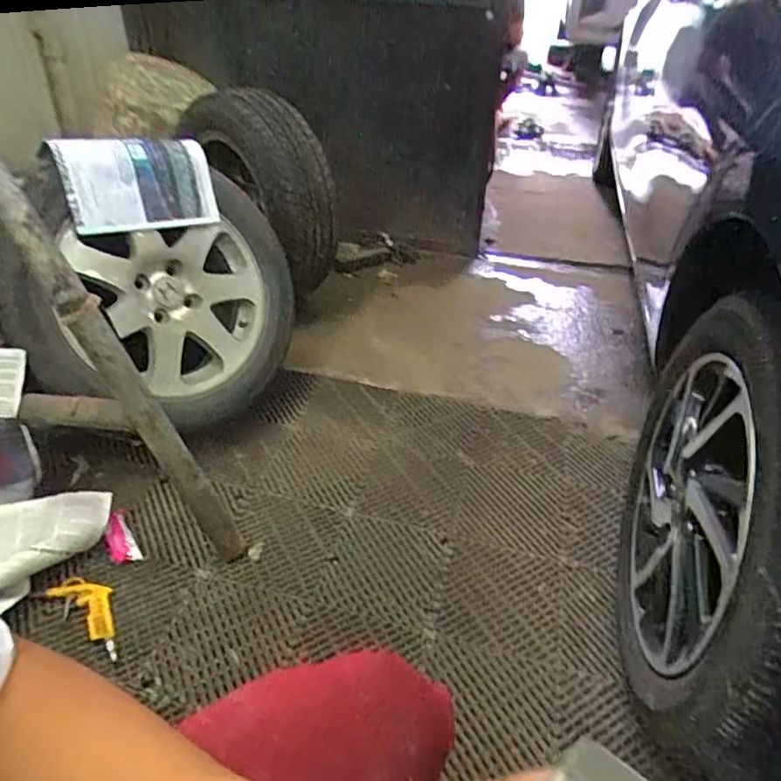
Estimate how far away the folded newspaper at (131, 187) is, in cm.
107.2
